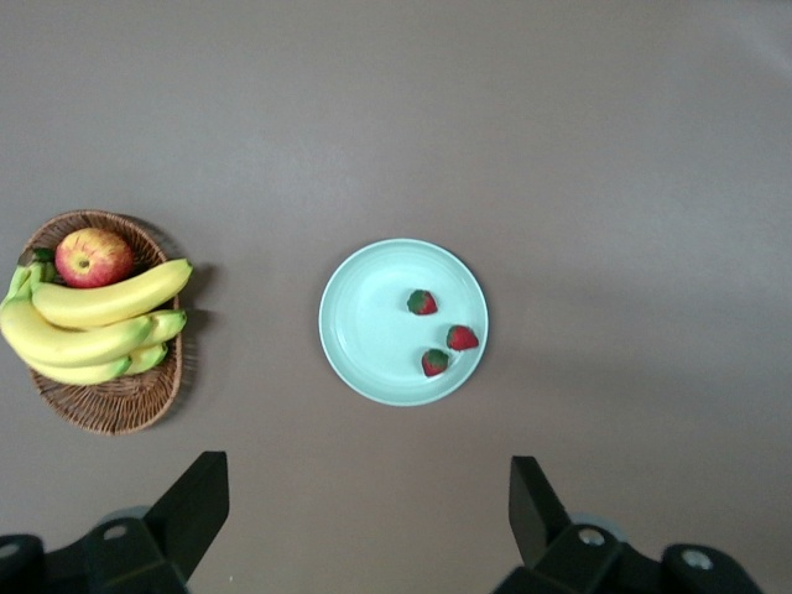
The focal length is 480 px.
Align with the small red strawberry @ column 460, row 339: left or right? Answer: I'd say right.
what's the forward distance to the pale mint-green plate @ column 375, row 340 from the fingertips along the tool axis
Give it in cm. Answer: 42.3 centimeters.
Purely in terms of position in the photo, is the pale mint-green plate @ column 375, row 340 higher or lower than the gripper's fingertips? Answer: The pale mint-green plate @ column 375, row 340 is higher in the photo.
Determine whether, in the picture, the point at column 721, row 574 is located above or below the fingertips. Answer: In the picture, the point at column 721, row 574 is below the fingertips.
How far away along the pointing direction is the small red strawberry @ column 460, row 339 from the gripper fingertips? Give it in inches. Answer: Roughly 15.4 inches.
